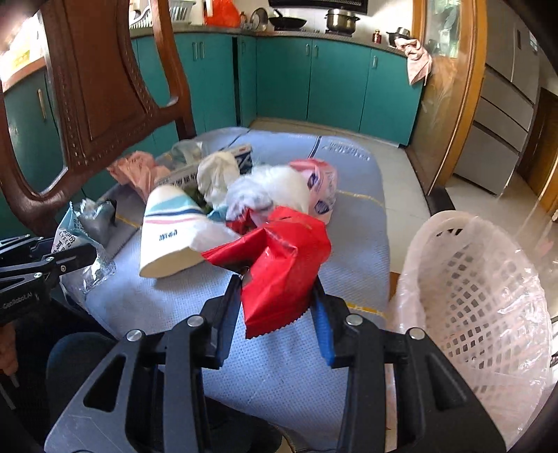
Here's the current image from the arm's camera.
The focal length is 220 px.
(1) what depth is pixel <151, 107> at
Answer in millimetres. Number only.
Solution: 301
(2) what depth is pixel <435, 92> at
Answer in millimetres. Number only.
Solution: 889
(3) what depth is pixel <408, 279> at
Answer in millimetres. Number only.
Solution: 129
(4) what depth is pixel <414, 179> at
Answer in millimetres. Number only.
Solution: 1147
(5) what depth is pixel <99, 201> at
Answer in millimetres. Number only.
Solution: 244
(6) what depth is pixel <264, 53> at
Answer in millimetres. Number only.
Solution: 1228
